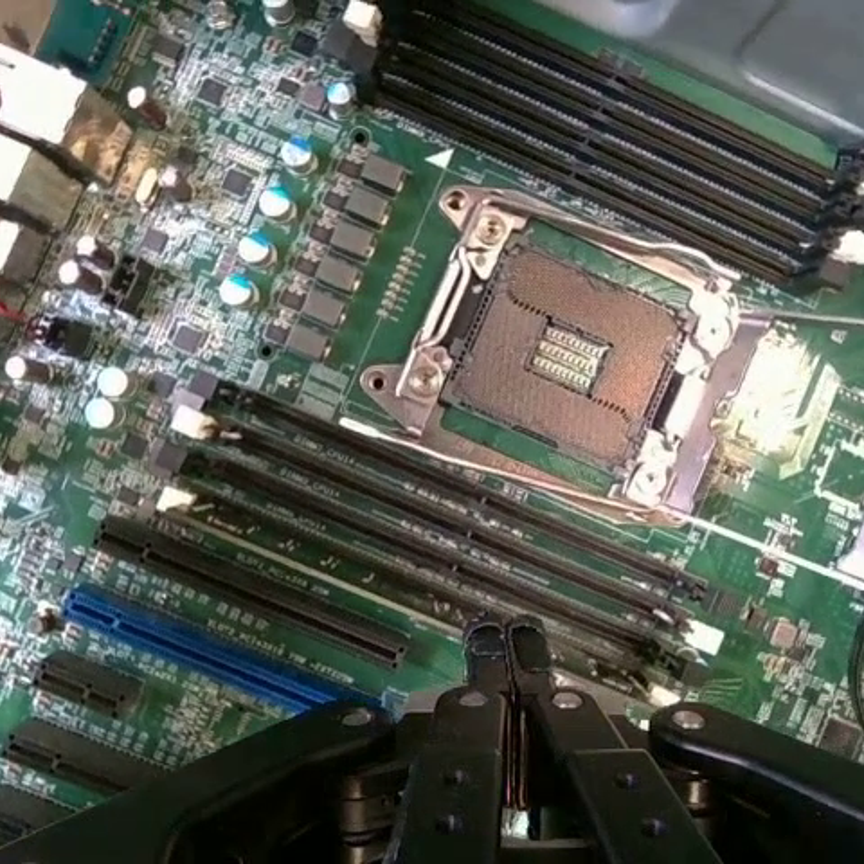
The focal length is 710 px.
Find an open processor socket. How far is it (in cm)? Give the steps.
Location: (571, 351)
Endpoints: (432, 303), (704, 391)
Span in pixels = √((704 - 432)² + (391 - 303)²) = 286 px
Physical span ≈ 8.1 cm
Depth = focal length · physical span / span in pixels = 710 · 8.1 / 286 = 20.1 cm
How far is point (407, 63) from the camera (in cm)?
19.7
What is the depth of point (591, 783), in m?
0.082
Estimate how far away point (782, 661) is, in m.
0.208
